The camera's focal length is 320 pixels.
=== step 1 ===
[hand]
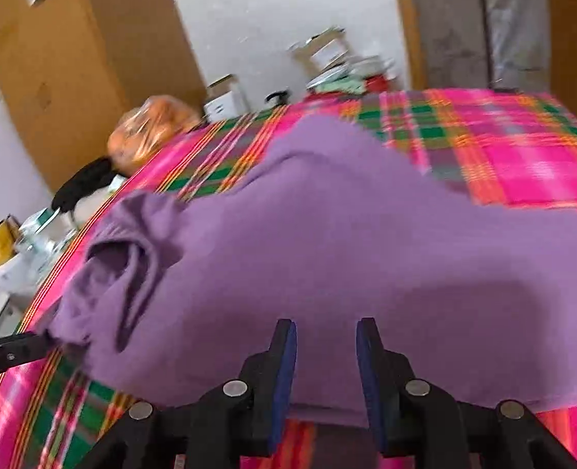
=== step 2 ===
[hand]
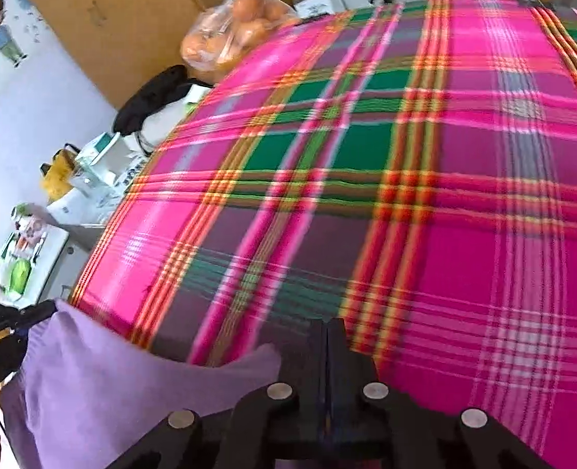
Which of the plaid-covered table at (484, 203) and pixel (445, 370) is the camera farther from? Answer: The plaid-covered table at (484, 203)
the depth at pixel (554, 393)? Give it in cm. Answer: 6.9 centimetres
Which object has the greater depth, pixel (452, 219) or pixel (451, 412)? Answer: Pixel (452, 219)
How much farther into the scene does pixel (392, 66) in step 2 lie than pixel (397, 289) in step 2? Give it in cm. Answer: 10.1 centimetres
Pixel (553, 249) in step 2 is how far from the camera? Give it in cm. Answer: 9.6 centimetres
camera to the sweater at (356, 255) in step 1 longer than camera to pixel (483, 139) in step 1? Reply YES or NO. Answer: NO
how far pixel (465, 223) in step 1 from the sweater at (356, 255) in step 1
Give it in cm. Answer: 8.5 centimetres
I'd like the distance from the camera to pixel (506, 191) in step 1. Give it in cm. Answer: 22.6 centimetres
